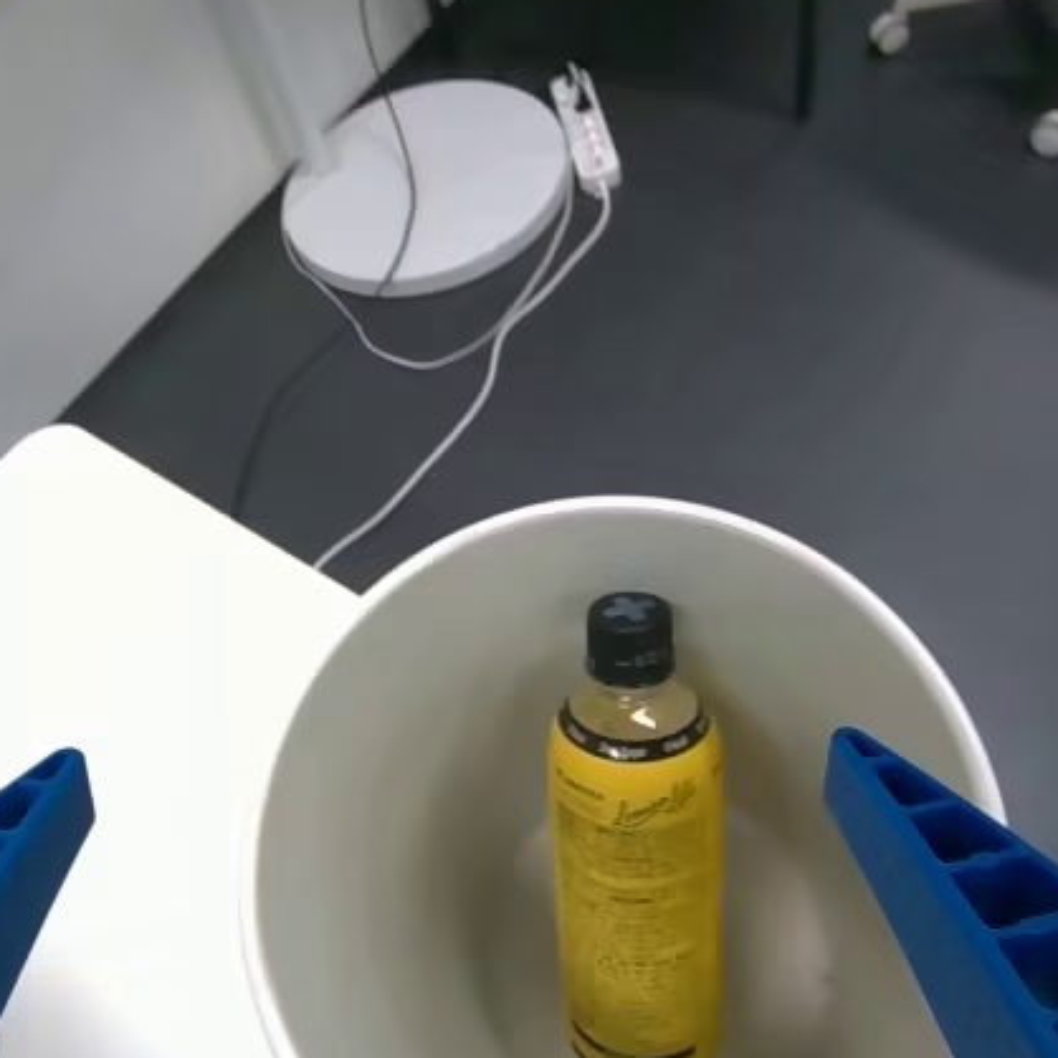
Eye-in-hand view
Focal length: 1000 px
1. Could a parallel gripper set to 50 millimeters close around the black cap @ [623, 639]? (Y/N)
Y
